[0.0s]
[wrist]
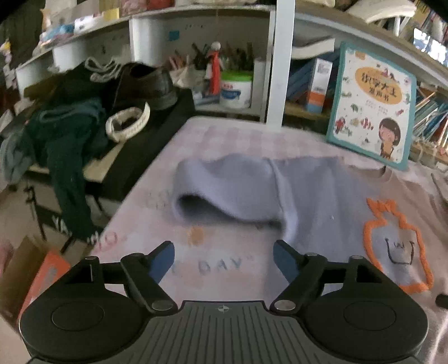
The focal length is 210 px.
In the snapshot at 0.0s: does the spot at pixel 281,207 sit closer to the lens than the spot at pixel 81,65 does Yes.
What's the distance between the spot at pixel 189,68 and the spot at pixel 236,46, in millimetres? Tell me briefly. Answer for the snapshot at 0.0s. ~193 millimeters
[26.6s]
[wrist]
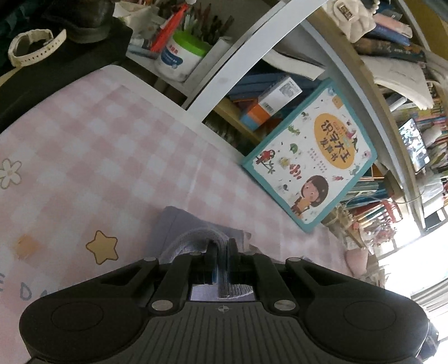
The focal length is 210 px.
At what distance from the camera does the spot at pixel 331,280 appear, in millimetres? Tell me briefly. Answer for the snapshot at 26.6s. Roughly 73 millimeters.
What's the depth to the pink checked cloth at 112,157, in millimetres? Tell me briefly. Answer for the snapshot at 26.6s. I'd estimate 234 millimeters.
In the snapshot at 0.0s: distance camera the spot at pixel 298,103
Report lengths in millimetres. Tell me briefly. About 511 millimeters.
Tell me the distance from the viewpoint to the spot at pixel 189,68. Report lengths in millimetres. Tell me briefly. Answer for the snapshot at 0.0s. Roughly 544 millimeters from the viewpoint.
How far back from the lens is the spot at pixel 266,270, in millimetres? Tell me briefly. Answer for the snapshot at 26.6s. 83 millimeters, roughly.
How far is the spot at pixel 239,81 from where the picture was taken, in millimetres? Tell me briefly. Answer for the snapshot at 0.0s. Approximately 491 millimeters.
